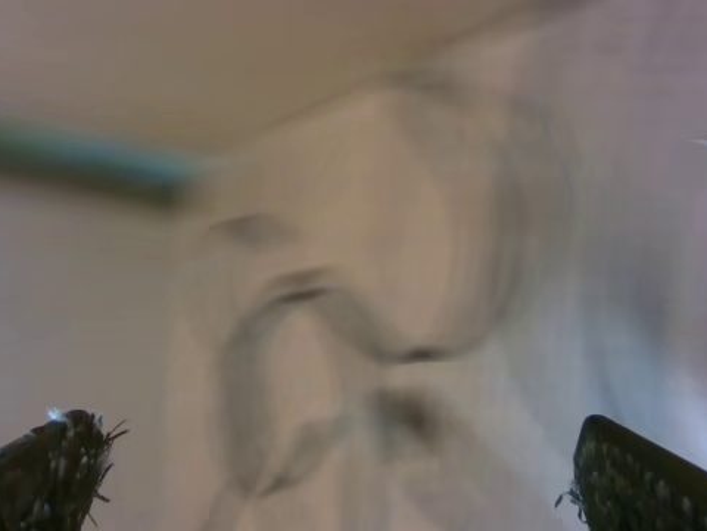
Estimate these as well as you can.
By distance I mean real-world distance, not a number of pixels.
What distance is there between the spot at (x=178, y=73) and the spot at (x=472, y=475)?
~0.334 m
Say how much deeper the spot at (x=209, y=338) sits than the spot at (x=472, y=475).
~0.274 m
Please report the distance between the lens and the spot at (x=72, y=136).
~0.487 m
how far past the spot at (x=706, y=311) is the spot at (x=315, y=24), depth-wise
~0.091 m
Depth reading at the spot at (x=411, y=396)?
~0.291 m
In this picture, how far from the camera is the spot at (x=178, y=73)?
~0.352 m
